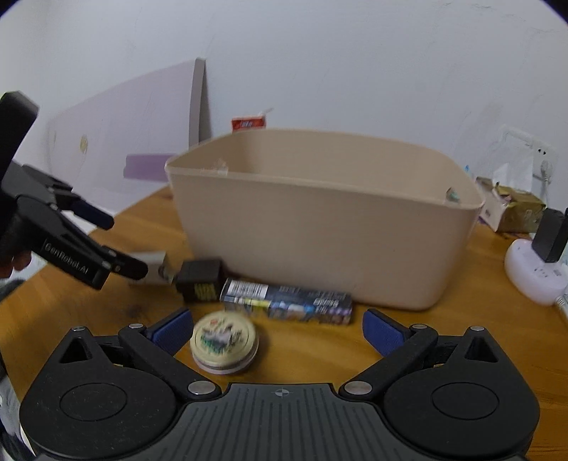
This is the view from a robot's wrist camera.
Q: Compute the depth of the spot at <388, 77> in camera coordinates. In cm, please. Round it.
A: Roughly 46 cm
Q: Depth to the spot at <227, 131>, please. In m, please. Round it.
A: Roughly 0.71 m
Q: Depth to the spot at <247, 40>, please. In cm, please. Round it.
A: Roughly 53 cm
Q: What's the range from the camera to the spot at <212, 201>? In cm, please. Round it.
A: Roughly 21 cm
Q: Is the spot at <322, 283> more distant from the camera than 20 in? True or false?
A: False
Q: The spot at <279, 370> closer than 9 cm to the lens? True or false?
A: False
